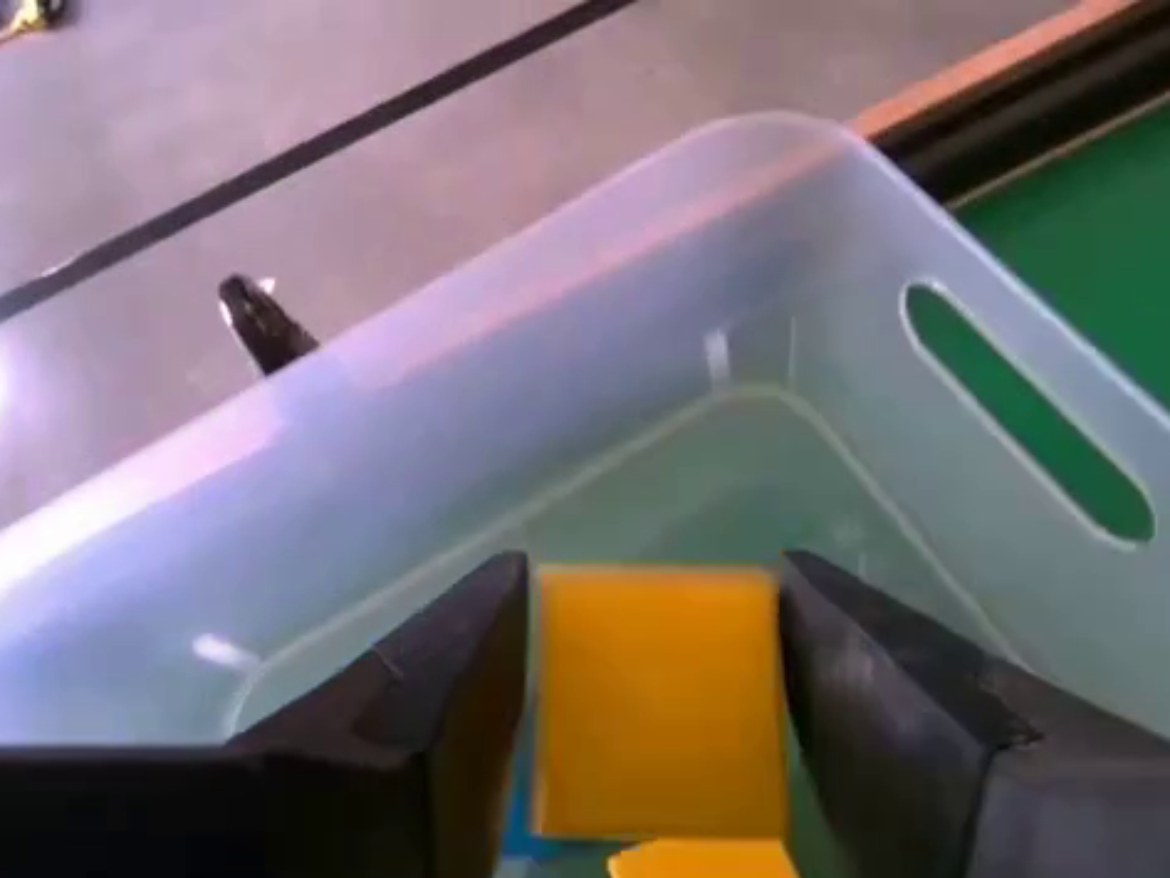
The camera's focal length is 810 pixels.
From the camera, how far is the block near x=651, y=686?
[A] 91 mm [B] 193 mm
A
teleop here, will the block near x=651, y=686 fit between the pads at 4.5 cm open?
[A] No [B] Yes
B
